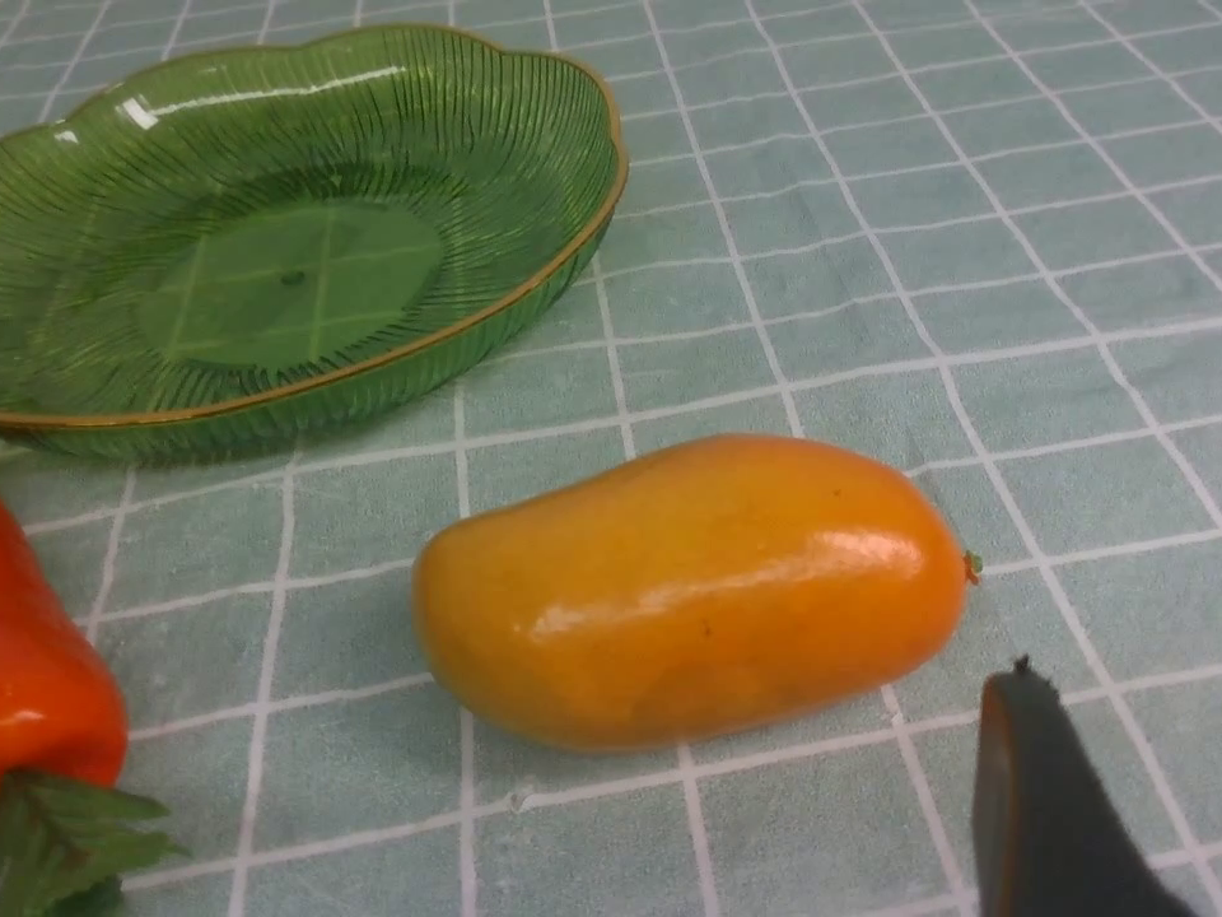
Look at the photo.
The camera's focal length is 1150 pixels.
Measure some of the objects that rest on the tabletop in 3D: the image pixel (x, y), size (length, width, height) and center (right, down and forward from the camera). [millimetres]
1. orange mango: [702, 589], [111, 50, 51], [18, 33, 247] mm

